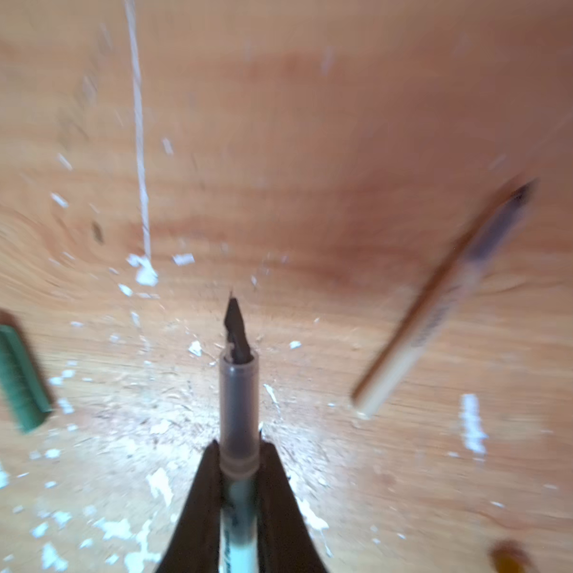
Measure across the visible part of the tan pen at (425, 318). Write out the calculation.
Actual size: about 12.7 cm
Edge pixels: (355, 409), (533, 181)
Apparent size = sqrt((533 - 355)^2 + (409 - 181)^2) = 289 px
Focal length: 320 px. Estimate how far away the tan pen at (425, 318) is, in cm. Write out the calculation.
Depth = focal length * actual size / apparent size = 320 * 12.7 / 289 = 14.1 cm
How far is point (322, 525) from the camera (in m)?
0.166
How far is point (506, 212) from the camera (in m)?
0.142
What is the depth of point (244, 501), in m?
0.083
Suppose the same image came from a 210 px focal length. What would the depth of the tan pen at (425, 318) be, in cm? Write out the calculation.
Depth = focal length * actual size / apparent size = 210 * 12.7 / 289 = 9.2 cm
